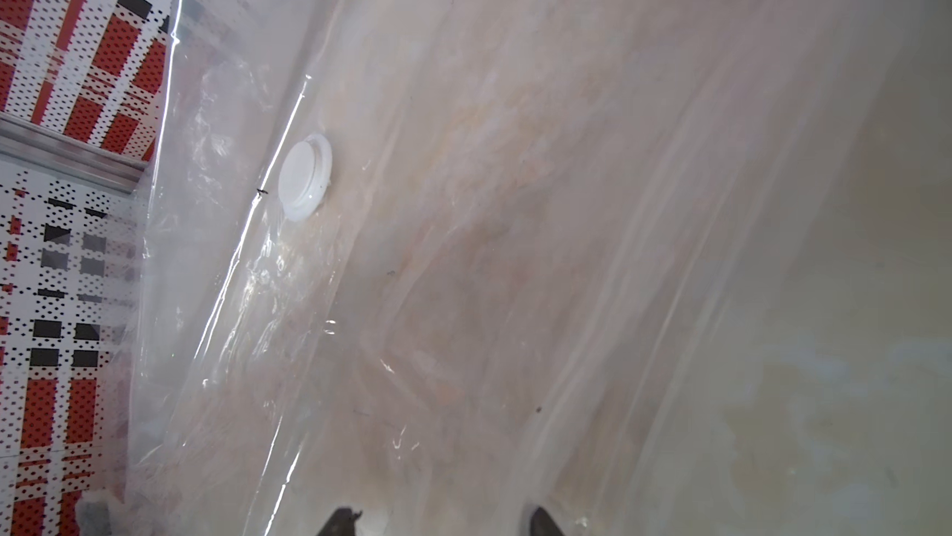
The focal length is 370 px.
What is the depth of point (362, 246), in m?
0.21
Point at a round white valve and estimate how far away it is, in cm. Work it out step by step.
Pixel: (307, 163)
Edge pixels: (297, 220), (311, 134)
Apparent span = √((311 − 297)² + (220 − 134)²) = 87 px
Physical span ≈ 5.7 cm
Depth = focal length × physical span / apparent span = 370 × 5.7 / 87 = 24.2 cm
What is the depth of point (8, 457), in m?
0.37
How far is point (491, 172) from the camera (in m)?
0.17
